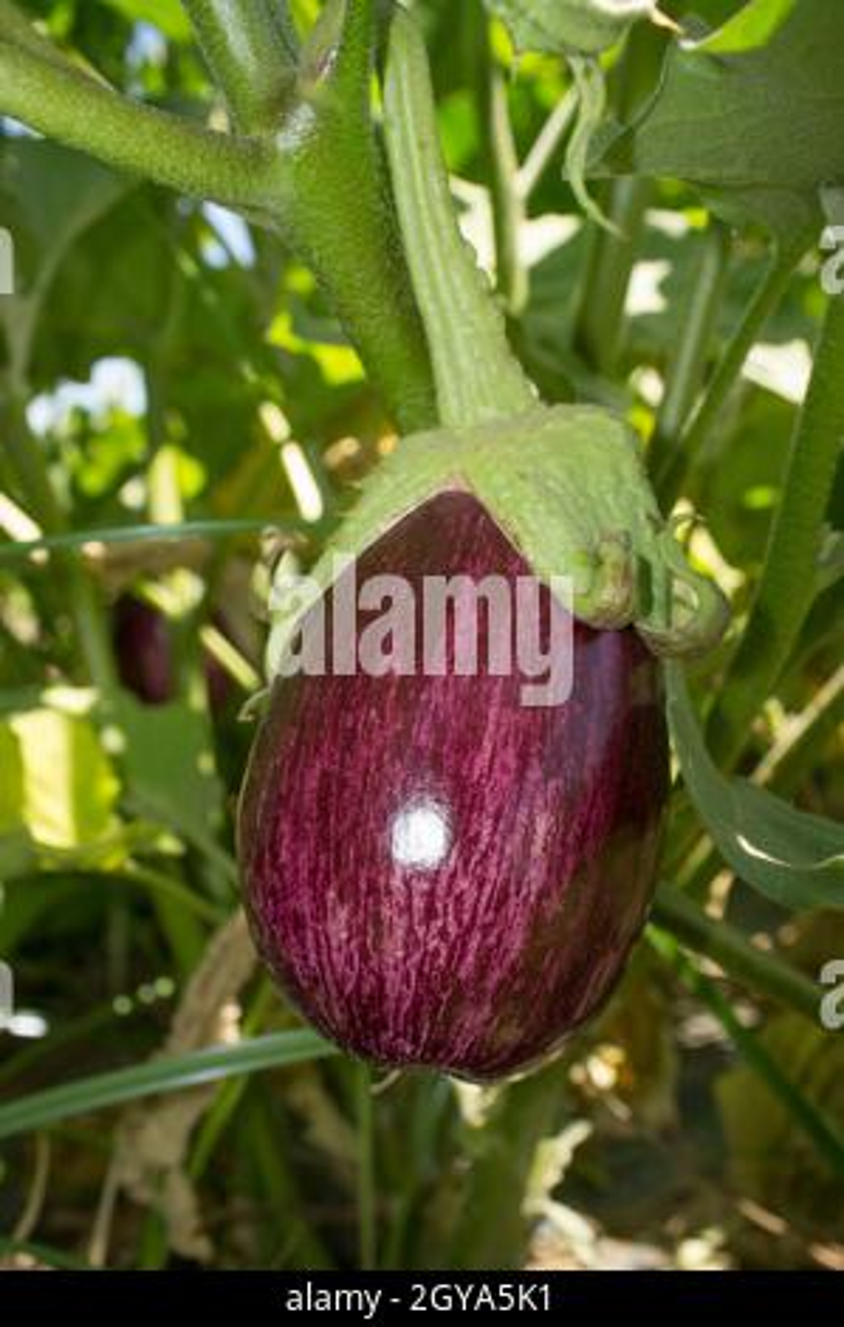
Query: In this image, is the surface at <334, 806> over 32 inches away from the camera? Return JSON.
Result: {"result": false}
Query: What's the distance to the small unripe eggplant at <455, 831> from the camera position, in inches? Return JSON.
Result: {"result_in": 24.2}
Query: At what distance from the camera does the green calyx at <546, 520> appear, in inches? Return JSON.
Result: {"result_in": 24.7}
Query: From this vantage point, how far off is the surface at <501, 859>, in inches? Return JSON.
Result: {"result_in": 24.3}
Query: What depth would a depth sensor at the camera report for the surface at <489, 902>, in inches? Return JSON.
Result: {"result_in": 24.3}
